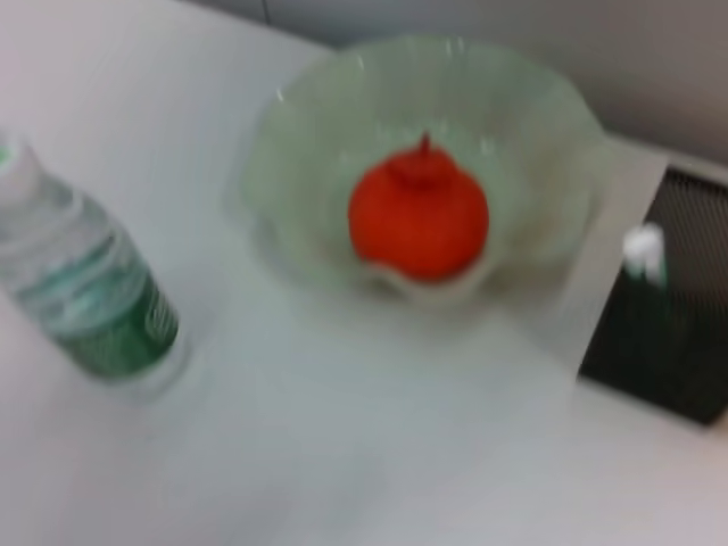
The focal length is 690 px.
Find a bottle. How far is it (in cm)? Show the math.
Pixel: (94, 292)
Endpoints: (26, 313), (117, 221)
Apparent span = √((117 − 26)² + (313 − 221)²) = 129 px
Physical span ≈ 5.6 cm
Distance from the camera = focal length × physical span / apparent span = 690 × 5.6 / 129 = 30.0 cm
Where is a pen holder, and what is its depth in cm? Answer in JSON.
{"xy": [673, 341], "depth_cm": 31.0}
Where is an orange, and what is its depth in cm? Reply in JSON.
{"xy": [420, 216], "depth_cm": 38.4}
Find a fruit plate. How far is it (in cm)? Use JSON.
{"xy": [547, 125], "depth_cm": 44.0}
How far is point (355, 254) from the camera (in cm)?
43.4
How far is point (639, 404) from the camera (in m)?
0.368
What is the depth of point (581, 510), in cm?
34.1
